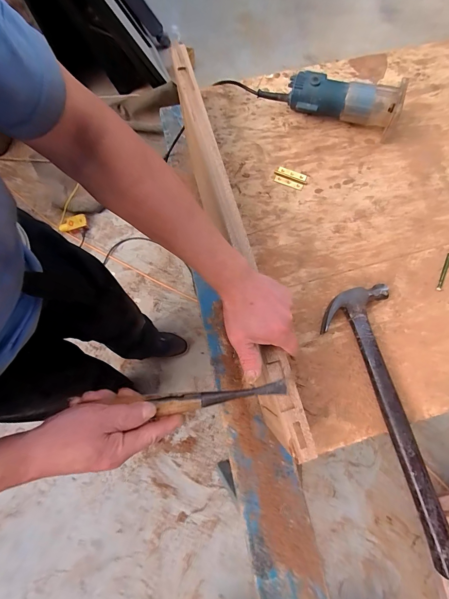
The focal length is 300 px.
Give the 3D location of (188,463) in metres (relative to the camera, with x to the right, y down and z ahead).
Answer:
(-0.127, 0.594, 1.115)

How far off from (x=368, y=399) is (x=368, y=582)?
3.155 ft

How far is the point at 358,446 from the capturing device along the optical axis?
1.090 metres

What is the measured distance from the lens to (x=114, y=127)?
0.287 m

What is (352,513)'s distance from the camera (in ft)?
3.395

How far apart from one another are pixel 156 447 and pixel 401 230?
1.075 metres

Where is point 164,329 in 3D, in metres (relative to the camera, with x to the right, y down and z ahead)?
(-0.247, 0.121, 1.269)

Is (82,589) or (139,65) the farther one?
(139,65)

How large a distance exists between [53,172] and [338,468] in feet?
5.544

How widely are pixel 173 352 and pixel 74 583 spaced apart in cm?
79.0

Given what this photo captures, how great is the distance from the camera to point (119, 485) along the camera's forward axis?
3.635 feet

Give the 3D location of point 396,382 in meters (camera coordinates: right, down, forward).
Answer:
(0.287, 0.137, 0.480)

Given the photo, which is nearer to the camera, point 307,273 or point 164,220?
point 164,220

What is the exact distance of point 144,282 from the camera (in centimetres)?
130.9

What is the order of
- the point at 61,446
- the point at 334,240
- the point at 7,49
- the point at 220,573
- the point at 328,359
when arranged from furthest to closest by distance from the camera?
the point at 220,573 > the point at 334,240 > the point at 328,359 > the point at 61,446 > the point at 7,49

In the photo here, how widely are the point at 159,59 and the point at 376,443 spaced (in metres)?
2.058

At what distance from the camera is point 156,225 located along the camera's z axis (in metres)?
0.333

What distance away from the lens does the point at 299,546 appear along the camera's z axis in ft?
2.050

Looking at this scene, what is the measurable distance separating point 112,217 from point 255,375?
1.240 m

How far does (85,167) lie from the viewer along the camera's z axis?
0.297 meters

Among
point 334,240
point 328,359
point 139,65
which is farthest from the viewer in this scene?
point 139,65

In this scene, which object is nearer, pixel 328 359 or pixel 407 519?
pixel 328 359

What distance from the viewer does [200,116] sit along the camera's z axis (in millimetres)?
487
